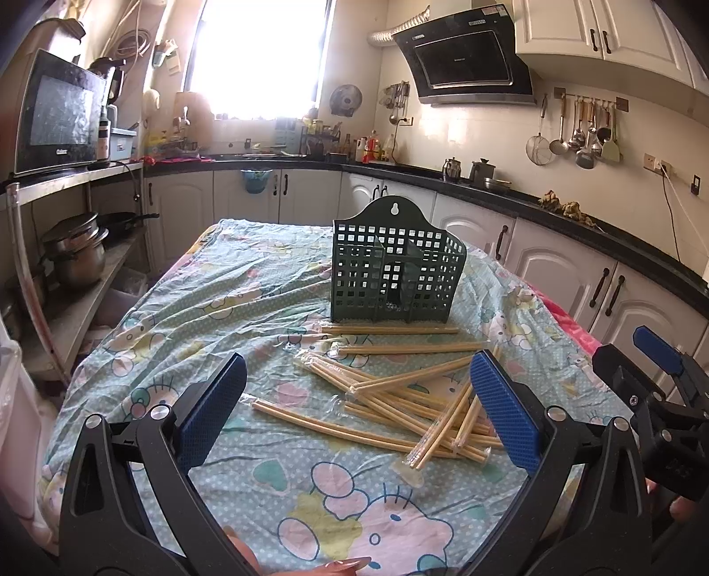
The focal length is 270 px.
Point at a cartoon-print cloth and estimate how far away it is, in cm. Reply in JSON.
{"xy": [309, 499], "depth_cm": 14.9}
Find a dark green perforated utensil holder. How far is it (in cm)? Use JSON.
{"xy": [397, 266], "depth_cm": 34.5}
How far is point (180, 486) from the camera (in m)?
0.039
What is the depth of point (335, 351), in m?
0.311
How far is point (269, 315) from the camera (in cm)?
35.8
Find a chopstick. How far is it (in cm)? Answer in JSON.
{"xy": [328, 328], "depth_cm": 34.3}
